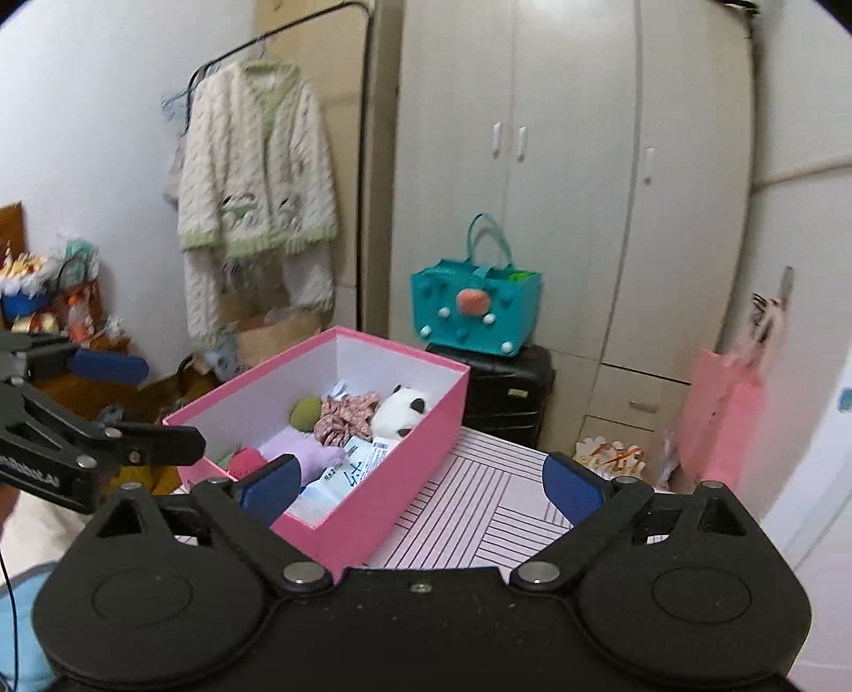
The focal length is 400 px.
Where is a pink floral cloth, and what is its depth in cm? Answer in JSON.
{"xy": [347, 417], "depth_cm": 46.4}
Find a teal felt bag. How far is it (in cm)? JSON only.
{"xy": [468, 306], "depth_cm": 93.9}
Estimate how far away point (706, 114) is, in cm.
66.0
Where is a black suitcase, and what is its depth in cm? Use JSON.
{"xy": [507, 390], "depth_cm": 99.0}
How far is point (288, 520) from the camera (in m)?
0.25
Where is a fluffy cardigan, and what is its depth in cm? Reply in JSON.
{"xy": [255, 183], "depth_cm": 101.7}
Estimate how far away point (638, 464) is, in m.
1.06
